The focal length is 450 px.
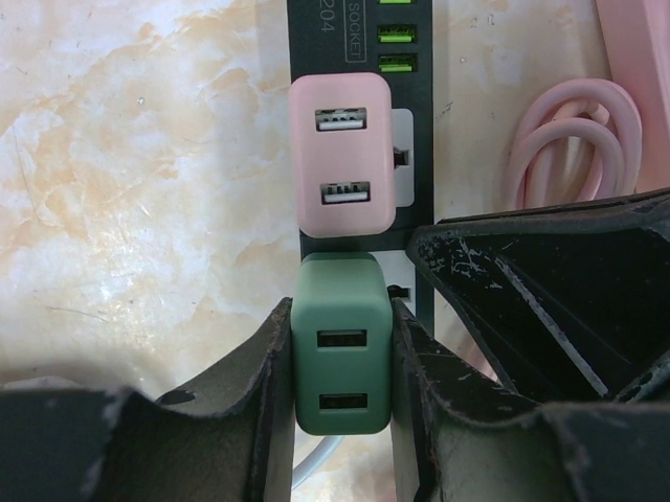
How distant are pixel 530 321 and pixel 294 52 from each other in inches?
4.35

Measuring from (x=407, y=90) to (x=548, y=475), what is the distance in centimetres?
13.8

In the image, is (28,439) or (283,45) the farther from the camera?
(283,45)

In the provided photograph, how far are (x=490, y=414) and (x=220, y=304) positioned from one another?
6.54 inches

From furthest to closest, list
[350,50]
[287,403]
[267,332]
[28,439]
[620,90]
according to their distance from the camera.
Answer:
[620,90] → [350,50] → [267,332] → [287,403] → [28,439]

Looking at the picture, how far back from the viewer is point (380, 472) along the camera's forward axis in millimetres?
213

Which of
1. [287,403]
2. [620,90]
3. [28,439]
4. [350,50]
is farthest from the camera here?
[620,90]

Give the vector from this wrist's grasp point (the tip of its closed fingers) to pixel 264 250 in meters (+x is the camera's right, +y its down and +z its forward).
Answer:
(-0.033, -0.020, 0.042)

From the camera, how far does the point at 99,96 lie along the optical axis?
176mm

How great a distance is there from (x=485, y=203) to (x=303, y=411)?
0.12 meters

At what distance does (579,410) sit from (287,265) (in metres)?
0.16

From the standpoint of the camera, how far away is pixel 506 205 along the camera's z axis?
0.18 metres

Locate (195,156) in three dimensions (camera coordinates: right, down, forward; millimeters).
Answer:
(-56, -38, 182)

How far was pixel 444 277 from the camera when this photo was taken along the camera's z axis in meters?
0.14

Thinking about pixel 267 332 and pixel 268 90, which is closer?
pixel 267 332

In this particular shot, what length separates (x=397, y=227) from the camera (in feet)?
0.52

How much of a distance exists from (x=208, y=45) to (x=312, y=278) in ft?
0.36

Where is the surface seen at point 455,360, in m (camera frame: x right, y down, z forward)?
(0.025, 0.022, 0.092)

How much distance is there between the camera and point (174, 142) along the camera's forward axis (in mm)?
181

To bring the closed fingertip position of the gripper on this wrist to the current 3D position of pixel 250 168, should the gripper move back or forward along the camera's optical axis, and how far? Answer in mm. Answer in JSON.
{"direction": "forward", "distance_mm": 35}

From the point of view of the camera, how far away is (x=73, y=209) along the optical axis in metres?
0.18

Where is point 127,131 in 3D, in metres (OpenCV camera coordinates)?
(-0.082, -0.047, 0.179)

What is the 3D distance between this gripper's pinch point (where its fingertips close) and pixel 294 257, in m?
0.05

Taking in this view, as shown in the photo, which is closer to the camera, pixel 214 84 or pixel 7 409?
pixel 7 409

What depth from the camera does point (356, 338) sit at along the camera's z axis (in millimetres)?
114

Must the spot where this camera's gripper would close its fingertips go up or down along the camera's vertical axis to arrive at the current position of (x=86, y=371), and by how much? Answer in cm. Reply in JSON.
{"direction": "down", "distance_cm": 3.3}

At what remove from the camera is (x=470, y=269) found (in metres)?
0.14
